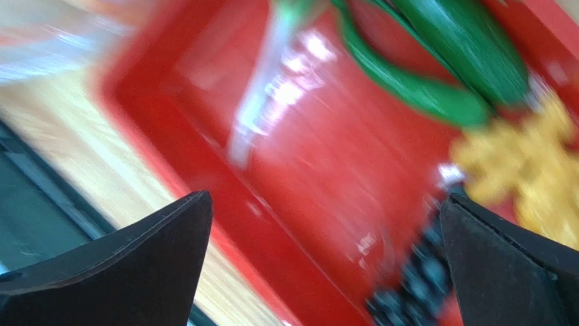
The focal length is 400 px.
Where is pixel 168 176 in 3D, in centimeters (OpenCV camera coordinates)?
(-9.7, 1.1, 33.6)

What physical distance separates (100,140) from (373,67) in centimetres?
30.5

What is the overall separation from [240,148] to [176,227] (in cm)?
27.3

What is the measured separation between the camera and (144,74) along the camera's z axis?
1.181 feet

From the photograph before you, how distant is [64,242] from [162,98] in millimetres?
226

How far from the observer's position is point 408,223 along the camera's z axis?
35.5 cm

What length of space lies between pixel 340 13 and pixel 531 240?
282 millimetres

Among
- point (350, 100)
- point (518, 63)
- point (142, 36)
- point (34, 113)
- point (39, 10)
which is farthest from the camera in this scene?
point (34, 113)

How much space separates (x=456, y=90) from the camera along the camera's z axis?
29.9 centimetres

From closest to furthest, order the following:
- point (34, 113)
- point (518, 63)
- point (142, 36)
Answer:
1. point (518, 63)
2. point (142, 36)
3. point (34, 113)

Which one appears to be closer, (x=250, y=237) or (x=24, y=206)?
(x=250, y=237)

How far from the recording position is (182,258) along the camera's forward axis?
0.12m

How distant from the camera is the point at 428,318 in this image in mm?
323

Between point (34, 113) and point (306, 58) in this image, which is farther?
point (34, 113)

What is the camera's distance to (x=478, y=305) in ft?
0.36

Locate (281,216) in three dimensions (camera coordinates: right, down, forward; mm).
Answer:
(-7, 51, 393)

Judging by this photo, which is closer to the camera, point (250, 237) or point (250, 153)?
point (250, 237)

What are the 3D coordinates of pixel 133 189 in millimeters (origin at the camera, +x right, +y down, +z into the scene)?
(-165, 28, 448)

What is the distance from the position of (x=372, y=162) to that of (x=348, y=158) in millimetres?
22

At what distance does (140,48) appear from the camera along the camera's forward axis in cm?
32.9

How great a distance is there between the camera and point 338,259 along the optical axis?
38.2 cm

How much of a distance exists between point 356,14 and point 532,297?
0.30 meters

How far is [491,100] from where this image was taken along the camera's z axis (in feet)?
0.97
